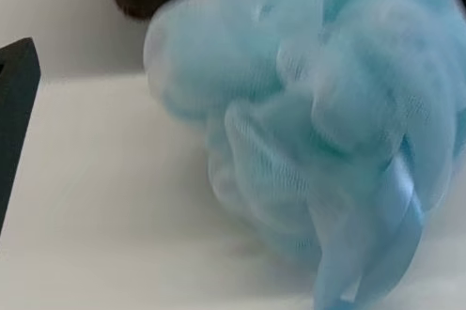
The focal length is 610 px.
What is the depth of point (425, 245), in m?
0.264
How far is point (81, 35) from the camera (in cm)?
38.7
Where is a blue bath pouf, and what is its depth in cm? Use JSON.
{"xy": [323, 101], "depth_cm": 21.1}
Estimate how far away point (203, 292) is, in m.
0.256
